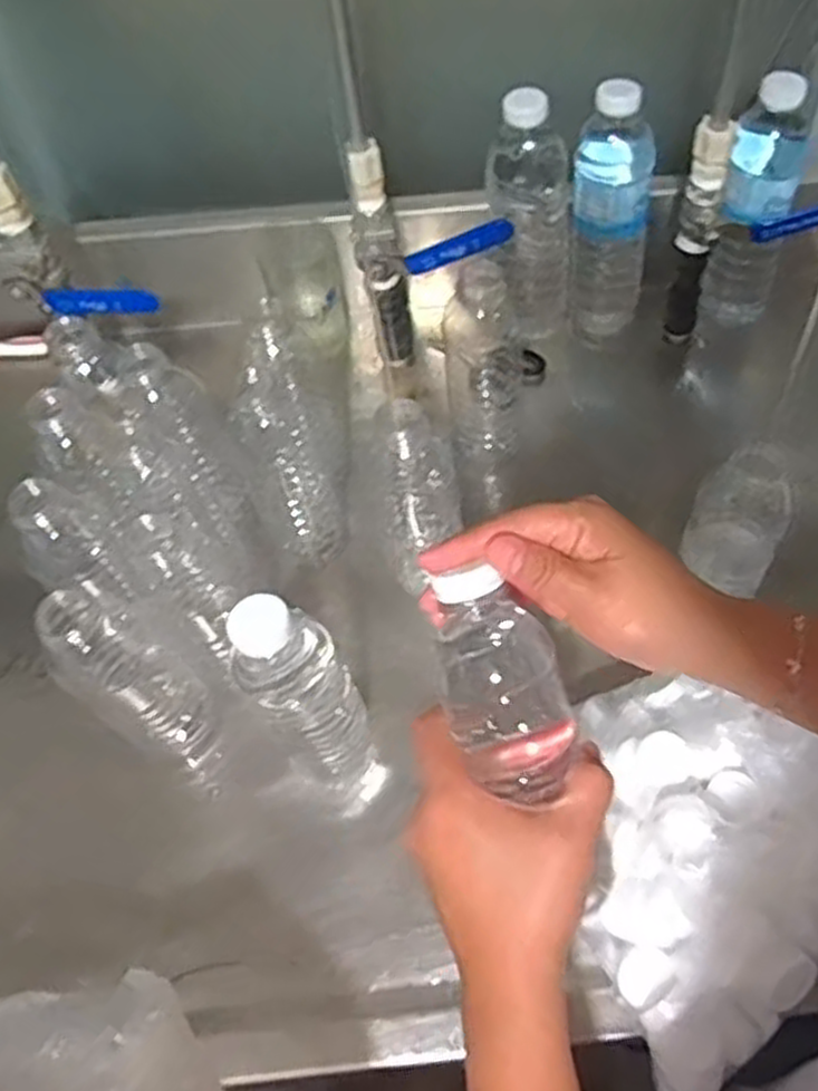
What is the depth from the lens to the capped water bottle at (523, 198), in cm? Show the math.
Opposite edges: (527, 85), (527, 343)
True size across the line of sight ≈ 20.9 cm
Size in the image = 343 - 85 = 258 px
Focal length ≈ 870 px
Distance = focal length × true size / size in the image = 870 × 20.9 / 258 = 70.5 cm
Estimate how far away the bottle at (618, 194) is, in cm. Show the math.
Opposite edges: (613, 77), (606, 343)
True size across the line of sight ≈ 21.5 cm
Size in the image = √((613 - 606)² + (343 - 77)²) = 266 px
Distance = focal length × true size / size in the image = 870 × 21.5 / 266 = 70.3 cm
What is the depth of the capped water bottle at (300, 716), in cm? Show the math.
Opposite edges: (240, 599), (380, 794)
True size across the line of sight ≈ 14.0 cm
Size in the image = √((380 - 240)² + (794 - 599)²) = 240 px
Distance = focal length × true size / size in the image = 870 × 14.0 / 240 = 50.8 cm
